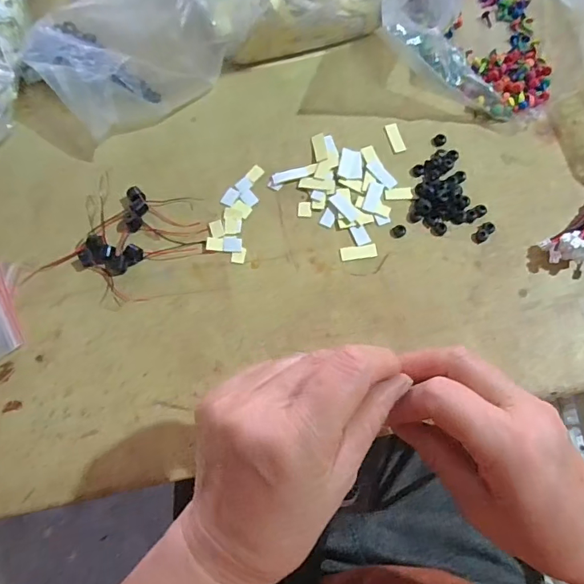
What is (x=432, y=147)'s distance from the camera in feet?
1.28

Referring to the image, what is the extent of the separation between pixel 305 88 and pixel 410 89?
91 mm

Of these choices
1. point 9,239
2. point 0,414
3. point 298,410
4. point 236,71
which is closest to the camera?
point 298,410

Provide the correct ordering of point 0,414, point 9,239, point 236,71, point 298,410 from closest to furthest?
1. point 298,410
2. point 0,414
3. point 9,239
4. point 236,71

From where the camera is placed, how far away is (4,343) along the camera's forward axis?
1.154 feet

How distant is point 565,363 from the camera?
12.71 inches

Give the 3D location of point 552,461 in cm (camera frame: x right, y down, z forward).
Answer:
(11.4, 7.4, 18.8)

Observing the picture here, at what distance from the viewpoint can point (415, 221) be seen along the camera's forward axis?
368 millimetres

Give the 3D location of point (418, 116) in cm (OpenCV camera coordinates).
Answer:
(10.9, -14.8, 40.2)

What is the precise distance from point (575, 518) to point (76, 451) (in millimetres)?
306

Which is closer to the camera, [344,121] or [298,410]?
[298,410]

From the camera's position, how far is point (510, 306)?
1.117 feet

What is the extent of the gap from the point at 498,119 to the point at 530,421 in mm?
292

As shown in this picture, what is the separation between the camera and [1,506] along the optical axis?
0.31 m

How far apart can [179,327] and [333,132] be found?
207 millimetres

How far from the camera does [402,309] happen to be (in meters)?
0.35

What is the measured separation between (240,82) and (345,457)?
0.34 metres

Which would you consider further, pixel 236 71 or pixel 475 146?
pixel 236 71

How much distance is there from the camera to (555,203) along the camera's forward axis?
36.9 centimetres

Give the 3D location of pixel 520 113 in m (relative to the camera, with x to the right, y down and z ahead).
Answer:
(0.192, -0.148, 0.390)

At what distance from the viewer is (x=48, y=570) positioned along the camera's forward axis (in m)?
0.97

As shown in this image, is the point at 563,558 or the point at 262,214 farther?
the point at 262,214

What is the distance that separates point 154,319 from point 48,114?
0.696ft
